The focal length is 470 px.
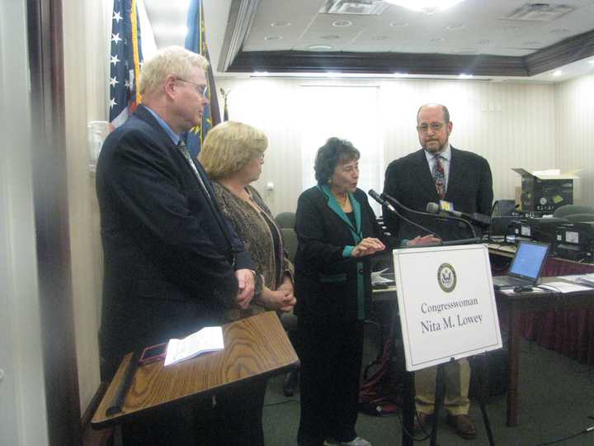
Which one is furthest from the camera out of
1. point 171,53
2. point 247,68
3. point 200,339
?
point 247,68

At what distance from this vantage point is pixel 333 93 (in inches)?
259

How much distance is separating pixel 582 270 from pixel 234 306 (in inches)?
106

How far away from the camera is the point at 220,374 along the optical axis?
2.84ft

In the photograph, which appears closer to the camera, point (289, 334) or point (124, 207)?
point (124, 207)

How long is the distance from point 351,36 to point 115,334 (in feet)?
15.7

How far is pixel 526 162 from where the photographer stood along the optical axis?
23.4 ft

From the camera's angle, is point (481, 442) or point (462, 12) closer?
point (481, 442)

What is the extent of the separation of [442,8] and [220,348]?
4307 mm

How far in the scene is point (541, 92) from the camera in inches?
277

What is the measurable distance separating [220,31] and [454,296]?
4.21m

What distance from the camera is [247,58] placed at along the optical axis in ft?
19.0

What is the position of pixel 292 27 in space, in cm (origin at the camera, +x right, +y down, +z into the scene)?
(-5, -203, 485)

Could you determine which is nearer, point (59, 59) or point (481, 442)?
point (59, 59)

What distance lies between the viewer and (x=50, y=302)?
3.67 ft

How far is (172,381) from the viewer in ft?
2.83

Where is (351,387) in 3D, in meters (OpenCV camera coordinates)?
(0.25, 0.76, 2.15)

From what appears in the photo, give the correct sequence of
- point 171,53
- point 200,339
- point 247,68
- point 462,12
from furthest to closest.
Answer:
point 247,68
point 462,12
point 171,53
point 200,339

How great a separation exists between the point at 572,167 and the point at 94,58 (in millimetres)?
7093

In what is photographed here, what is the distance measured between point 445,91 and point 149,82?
614 centimetres

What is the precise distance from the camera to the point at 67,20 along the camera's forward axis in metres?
1.31

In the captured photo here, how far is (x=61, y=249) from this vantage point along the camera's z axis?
1157 millimetres

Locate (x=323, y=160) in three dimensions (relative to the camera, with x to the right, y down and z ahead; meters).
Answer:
(0.13, -0.29, 2.19)
